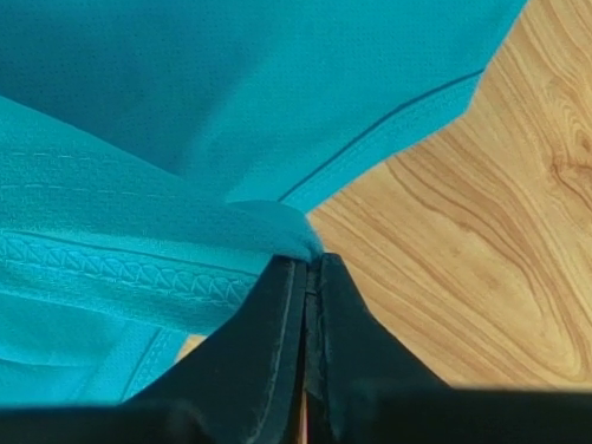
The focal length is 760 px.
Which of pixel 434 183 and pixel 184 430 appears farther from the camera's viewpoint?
pixel 434 183

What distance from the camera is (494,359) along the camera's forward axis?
35.3 cm

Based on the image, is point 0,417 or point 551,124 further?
point 551,124

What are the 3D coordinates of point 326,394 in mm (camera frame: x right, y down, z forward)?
(3, 17, 78)

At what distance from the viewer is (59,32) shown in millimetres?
198

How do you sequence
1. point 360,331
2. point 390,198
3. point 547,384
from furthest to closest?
point 547,384
point 390,198
point 360,331

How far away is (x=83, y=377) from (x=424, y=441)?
0.798ft

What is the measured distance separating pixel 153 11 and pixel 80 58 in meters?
0.023

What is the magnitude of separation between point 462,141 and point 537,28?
0.046m

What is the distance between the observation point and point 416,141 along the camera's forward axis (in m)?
0.261

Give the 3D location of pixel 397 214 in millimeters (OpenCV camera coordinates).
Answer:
(37, -3, 278)

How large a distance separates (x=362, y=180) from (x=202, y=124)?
0.064m

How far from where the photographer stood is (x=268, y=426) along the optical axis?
0.068 m

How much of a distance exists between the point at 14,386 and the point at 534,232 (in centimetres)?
20.6

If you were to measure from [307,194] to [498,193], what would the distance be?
0.083 m

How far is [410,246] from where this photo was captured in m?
0.289

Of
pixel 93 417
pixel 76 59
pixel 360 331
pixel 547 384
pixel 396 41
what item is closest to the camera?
pixel 93 417

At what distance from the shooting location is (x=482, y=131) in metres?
0.272

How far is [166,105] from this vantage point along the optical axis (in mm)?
219

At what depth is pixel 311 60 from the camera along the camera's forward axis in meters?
0.228

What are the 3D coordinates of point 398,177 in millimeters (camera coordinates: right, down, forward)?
(36, -16, 268)

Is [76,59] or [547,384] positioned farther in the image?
[547,384]

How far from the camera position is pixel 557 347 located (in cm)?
36.8
